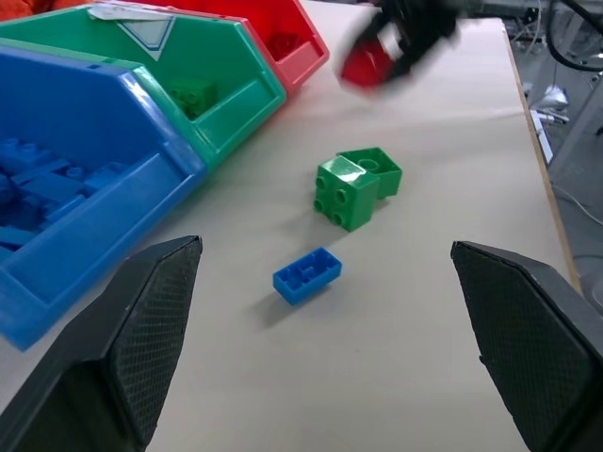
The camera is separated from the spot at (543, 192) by 26 cm.
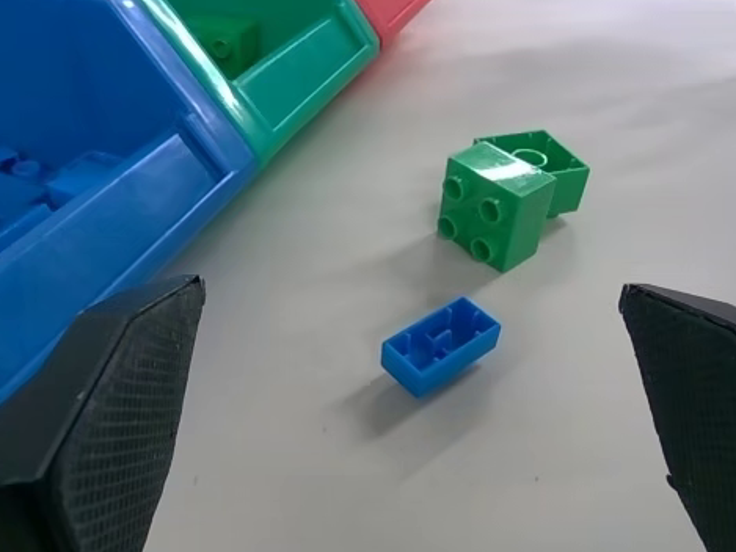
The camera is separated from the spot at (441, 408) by 17 cm.
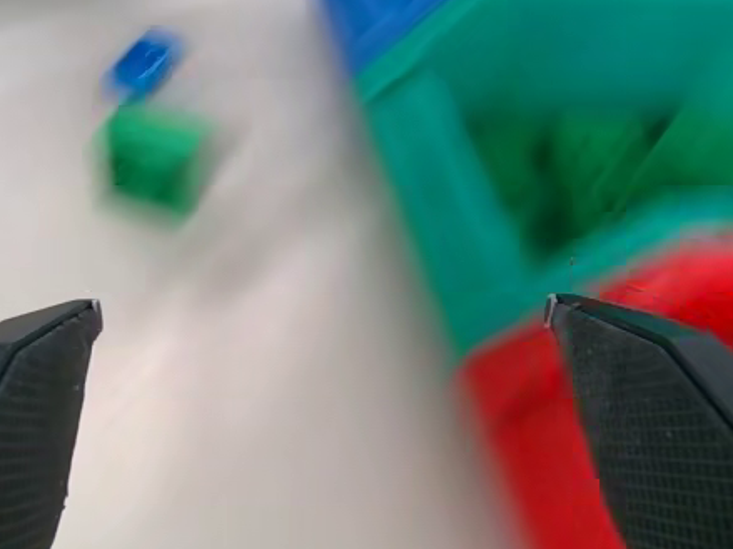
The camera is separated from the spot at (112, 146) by 21 cm.
